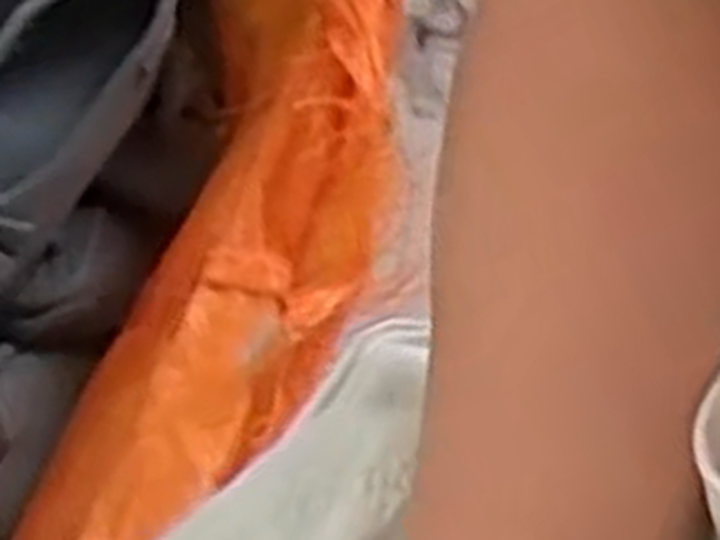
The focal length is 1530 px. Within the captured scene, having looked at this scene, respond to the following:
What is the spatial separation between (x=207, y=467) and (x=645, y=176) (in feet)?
0.939

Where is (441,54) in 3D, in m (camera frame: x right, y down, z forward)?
(0.055, -0.148, 1.050)

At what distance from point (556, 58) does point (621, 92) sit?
0.053 feet

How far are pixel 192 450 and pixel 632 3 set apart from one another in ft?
0.986

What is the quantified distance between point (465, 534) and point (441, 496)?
10mm

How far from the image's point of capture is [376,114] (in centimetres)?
64.3

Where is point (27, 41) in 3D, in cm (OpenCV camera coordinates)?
(-15.7, -10.8, 71.6)

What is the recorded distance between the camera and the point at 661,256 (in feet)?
1.088

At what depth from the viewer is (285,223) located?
25.34 inches

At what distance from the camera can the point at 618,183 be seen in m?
0.332

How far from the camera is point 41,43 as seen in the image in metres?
0.719

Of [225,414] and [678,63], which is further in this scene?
[225,414]

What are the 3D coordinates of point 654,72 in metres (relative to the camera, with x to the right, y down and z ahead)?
(0.063, -0.043, 0.334)

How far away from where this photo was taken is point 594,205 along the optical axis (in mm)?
332

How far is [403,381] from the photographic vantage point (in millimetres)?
398

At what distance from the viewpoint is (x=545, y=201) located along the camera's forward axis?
334 mm

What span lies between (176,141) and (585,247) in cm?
46.7

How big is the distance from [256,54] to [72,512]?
1.014ft

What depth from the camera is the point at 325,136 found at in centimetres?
62.8
